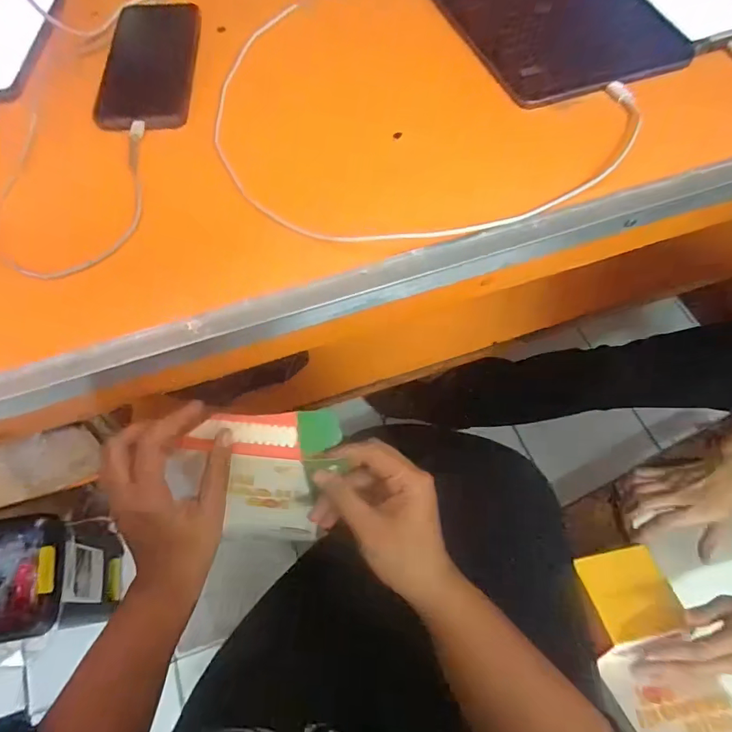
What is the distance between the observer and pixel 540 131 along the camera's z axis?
41.0 cm

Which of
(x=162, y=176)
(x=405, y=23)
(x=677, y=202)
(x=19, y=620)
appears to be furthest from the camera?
(x=19, y=620)

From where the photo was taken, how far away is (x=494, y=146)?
415mm

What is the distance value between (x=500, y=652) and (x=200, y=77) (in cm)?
53.5

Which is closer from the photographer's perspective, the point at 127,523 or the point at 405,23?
the point at 127,523

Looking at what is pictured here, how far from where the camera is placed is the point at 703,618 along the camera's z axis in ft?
1.602

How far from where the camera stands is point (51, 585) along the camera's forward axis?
2.200 feet

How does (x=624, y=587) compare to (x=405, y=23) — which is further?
(x=624, y=587)

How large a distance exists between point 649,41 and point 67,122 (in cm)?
56.1

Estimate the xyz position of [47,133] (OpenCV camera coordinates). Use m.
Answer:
(-0.326, -0.235, 0.459)

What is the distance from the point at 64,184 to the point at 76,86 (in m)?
0.097

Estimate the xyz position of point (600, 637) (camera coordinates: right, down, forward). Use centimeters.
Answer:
(24.8, 29.2, 50.1)

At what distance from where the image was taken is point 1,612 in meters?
0.713

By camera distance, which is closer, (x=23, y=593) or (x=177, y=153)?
(x=177, y=153)

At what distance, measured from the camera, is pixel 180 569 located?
0.309m

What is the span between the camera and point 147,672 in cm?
30.7

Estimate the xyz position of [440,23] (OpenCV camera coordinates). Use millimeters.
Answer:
(67, -325, 472)

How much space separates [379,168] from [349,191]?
3.3cm

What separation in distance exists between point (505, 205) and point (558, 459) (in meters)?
0.952

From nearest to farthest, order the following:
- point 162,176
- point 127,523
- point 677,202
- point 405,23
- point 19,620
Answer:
1. point 127,523
2. point 677,202
3. point 162,176
4. point 405,23
5. point 19,620

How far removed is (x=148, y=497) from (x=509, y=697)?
27.3 cm

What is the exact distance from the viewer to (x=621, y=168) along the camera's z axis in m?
0.588

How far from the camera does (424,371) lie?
36.52 inches
